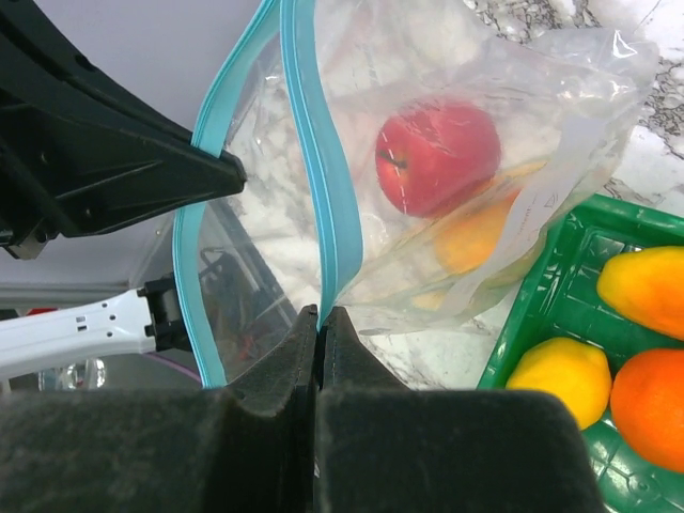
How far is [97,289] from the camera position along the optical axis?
0.781 metres

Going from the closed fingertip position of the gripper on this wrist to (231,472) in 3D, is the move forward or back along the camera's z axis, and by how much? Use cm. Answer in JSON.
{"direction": "back", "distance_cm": 10.9}

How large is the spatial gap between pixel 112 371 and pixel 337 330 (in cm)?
87.9

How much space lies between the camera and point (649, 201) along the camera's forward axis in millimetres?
319

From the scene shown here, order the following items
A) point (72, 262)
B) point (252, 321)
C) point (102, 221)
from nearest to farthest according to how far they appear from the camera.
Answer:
point (102, 221), point (252, 321), point (72, 262)

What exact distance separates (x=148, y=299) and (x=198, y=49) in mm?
359

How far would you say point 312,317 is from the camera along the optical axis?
12.6cm

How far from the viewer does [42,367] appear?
424mm

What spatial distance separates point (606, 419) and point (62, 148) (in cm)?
39.3

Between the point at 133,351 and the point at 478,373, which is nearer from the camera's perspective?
the point at 478,373

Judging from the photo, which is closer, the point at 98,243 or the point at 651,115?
the point at 651,115

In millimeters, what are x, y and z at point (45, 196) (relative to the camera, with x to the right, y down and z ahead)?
(-129, -27, 177)

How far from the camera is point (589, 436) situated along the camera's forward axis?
328 mm

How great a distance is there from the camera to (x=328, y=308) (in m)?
0.121

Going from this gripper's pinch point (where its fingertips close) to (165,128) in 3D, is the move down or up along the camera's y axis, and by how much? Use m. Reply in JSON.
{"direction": "up", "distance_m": 0.077}

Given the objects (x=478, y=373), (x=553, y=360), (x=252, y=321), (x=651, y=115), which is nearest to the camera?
(x=553, y=360)

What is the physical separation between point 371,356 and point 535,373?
0.252 metres

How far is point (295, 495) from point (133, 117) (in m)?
0.173

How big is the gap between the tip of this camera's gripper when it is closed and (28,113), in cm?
13.9

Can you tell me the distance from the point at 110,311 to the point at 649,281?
1.601 ft

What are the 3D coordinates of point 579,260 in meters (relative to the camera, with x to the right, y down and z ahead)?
(0.193, 0.001, 0.342)

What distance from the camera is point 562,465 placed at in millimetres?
29

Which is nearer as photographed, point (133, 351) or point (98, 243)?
point (133, 351)

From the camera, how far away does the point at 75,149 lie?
0.573 feet

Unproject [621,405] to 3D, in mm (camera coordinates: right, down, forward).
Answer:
(180, 95, 270)

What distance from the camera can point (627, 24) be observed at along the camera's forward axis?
0.335 m

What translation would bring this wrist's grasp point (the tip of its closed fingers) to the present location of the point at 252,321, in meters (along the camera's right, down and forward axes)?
(-0.115, 0.061, 0.397)
